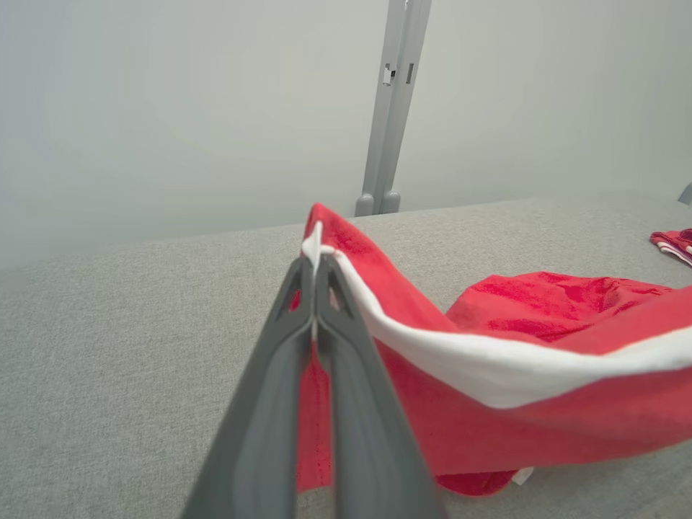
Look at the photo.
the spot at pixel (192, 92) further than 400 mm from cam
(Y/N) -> Y
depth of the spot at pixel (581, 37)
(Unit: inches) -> ~29.1 in
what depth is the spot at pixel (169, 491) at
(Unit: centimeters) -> ~19.5 cm
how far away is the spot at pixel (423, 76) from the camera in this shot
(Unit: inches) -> ~26.4 in
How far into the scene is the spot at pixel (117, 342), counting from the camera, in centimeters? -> ~26.7 cm
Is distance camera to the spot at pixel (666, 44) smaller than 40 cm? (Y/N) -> N
